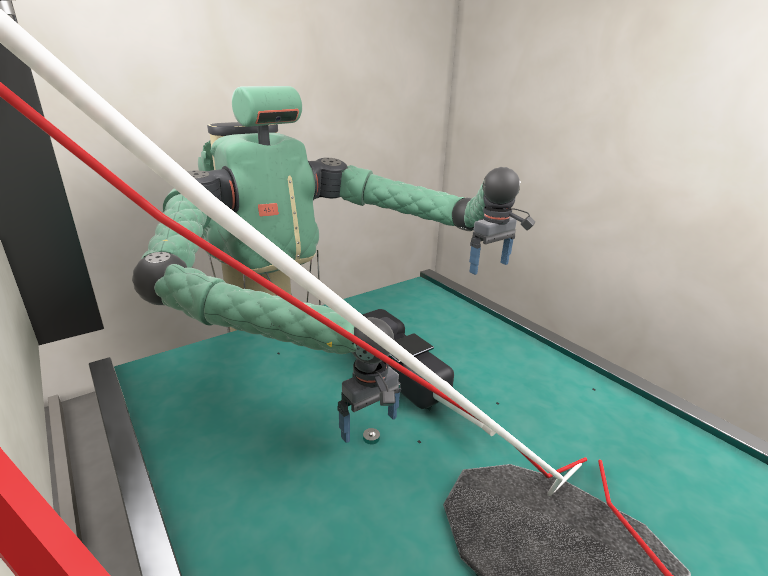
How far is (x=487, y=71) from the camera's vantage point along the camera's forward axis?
2.575 meters

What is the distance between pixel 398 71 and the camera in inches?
100.58

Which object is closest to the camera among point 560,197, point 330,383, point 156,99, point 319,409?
point 319,409

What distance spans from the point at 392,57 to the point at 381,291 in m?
1.567

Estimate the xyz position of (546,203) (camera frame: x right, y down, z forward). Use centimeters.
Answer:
(89.2, -46.4, 247.1)

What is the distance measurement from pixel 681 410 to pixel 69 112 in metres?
2.267

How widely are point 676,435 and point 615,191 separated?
4.793 ft

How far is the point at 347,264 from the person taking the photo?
285.5 cm

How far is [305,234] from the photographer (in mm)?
1641

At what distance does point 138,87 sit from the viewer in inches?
73.11

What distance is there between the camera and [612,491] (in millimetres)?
870

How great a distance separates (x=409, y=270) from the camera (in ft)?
10.529

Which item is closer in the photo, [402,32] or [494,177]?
[494,177]

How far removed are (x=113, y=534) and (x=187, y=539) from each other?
42.63 inches

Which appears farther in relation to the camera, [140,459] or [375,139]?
[375,139]

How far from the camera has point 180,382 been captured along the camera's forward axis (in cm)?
112.4

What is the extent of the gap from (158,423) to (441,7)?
8.527 feet

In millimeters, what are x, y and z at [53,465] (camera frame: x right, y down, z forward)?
(-1324, 711, 1803)

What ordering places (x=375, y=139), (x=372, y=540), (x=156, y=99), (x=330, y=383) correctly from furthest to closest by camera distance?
(x=375, y=139)
(x=156, y=99)
(x=330, y=383)
(x=372, y=540)

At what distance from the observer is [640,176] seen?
204.6cm

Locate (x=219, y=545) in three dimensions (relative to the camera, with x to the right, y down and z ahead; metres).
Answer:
(-0.274, 0.428, 0.748)

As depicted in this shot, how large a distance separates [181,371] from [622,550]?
1.033 m

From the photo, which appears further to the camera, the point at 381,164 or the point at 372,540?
the point at 381,164
